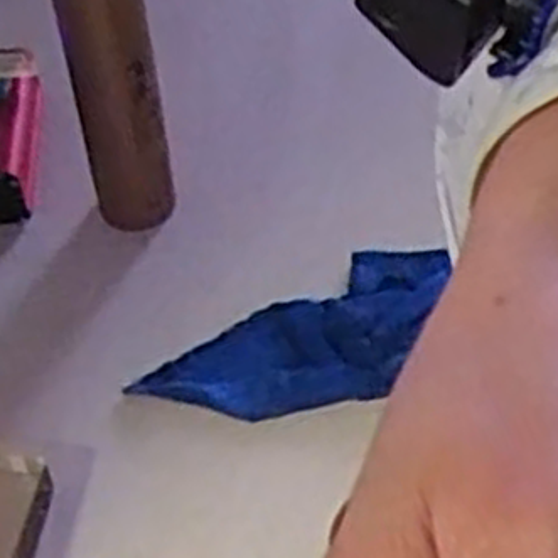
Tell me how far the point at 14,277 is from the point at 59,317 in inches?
2.06

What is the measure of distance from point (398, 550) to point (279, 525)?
0.529 m

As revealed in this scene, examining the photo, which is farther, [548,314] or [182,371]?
[182,371]

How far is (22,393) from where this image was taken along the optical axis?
2.523 ft

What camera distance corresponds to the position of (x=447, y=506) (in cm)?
17.4

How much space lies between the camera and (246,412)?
2.430 ft

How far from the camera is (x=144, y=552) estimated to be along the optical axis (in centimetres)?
68.8

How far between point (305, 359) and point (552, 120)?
535 millimetres

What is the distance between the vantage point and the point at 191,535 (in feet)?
2.270

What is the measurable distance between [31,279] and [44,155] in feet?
0.302

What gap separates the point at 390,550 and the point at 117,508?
556mm

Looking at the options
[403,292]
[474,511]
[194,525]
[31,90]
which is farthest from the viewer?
[31,90]

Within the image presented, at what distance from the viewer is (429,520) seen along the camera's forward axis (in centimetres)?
17.6

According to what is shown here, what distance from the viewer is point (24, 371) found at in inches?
30.70

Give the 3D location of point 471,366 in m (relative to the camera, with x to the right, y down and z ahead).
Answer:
(0.030, 0.014, 0.190)

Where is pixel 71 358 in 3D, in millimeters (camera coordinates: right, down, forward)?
(-137, 53, 783)

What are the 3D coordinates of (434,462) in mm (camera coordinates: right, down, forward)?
(23, 27, 180)

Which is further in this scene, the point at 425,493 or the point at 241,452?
the point at 241,452

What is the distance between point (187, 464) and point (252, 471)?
39 mm

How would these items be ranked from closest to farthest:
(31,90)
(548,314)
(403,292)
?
(548,314) → (403,292) → (31,90)

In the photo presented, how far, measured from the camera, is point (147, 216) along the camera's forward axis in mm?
839

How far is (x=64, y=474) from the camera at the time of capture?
731mm

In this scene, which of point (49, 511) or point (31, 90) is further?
point (31, 90)
